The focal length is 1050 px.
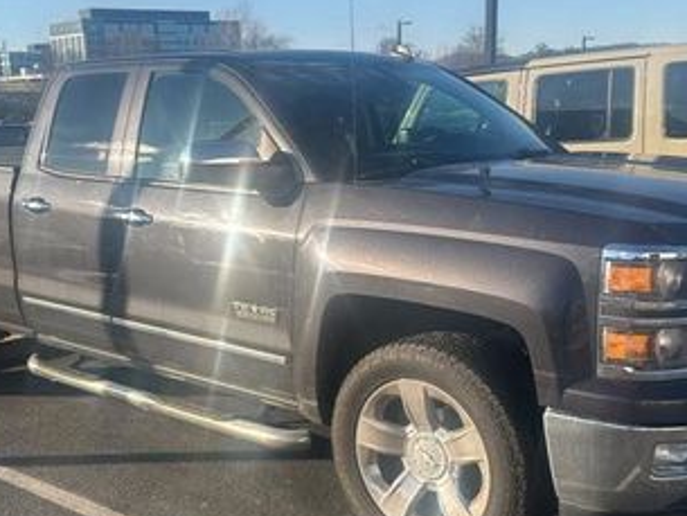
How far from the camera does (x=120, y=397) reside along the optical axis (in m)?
4.90

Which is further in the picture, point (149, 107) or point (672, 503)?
point (149, 107)

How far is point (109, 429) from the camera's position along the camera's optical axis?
218 inches

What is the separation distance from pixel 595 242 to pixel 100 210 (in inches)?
98.2

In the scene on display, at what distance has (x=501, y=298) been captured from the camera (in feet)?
11.4

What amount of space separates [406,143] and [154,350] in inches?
57.8

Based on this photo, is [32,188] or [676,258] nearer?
[676,258]

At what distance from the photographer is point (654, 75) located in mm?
9227

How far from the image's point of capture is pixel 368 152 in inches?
173

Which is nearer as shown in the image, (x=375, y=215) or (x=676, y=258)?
(x=676, y=258)

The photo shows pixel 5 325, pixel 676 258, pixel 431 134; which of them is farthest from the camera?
pixel 5 325

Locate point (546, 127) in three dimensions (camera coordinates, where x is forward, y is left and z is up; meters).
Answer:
(9.90, -1.85, 1.19)

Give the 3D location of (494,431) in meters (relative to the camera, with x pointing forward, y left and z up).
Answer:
(3.54, -0.50, -0.58)

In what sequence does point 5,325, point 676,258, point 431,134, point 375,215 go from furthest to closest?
point 5,325
point 431,134
point 375,215
point 676,258

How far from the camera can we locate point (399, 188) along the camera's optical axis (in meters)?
3.93

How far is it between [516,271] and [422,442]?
0.79 m

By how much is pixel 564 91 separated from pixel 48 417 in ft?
19.6

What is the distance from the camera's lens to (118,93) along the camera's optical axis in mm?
5062

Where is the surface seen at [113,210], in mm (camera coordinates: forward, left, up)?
(4823, 1067, 220)

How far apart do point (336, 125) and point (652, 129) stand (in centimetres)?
555

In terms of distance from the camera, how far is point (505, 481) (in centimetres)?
355

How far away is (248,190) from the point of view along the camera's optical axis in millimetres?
4207

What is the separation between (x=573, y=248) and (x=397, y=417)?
100cm
